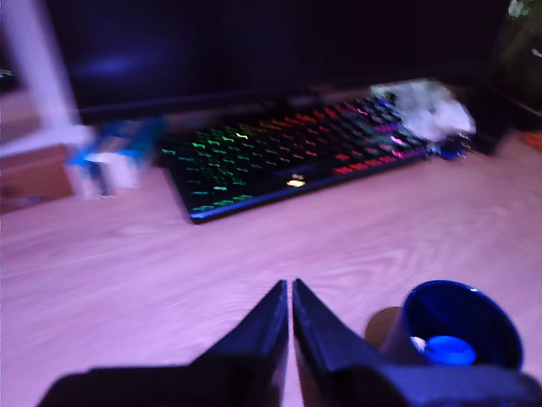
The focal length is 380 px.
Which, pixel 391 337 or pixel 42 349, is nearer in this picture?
pixel 391 337

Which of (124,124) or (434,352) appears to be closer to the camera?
(434,352)

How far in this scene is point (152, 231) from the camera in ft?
1.40

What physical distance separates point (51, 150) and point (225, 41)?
0.754 ft

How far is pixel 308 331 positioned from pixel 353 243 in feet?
1.18

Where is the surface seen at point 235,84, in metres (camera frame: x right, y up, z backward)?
(-0.041, 0.130, -0.406)

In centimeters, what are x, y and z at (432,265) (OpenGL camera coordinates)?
(17.7, -6.6, -42.8)

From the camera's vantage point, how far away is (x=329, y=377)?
7.0cm

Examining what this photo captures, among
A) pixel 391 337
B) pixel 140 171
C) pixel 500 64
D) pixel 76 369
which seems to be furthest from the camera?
pixel 500 64

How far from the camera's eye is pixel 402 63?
479 millimetres

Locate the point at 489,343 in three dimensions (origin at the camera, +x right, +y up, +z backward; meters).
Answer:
(0.165, -0.105, -0.294)

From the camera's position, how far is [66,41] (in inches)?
12.60

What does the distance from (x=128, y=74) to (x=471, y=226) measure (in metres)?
0.42

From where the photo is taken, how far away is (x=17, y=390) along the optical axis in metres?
0.30

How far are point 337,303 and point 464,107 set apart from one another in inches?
17.27

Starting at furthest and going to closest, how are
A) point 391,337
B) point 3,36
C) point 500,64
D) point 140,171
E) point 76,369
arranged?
point 500,64 > point 140,171 > point 3,36 > point 76,369 > point 391,337

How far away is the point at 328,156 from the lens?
1.609ft

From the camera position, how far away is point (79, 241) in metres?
0.41

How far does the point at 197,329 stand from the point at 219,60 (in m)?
0.26

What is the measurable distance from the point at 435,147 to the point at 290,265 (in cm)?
30.8

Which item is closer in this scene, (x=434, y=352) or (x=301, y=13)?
(x=434, y=352)

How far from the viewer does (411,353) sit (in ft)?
0.86

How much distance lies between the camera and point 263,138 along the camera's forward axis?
49.6 centimetres
